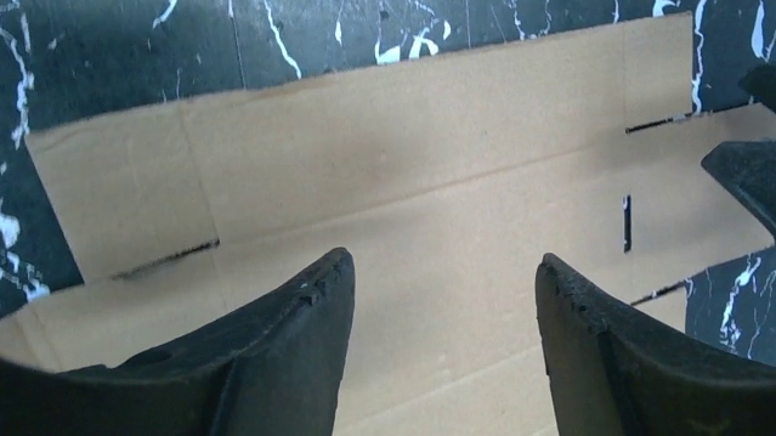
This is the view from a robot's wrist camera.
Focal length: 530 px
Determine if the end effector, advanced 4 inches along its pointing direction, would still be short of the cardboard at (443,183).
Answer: no
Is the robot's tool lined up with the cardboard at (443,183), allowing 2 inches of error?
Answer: yes
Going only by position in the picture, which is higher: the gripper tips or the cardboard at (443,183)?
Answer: the cardboard at (443,183)
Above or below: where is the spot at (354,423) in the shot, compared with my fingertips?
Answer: below
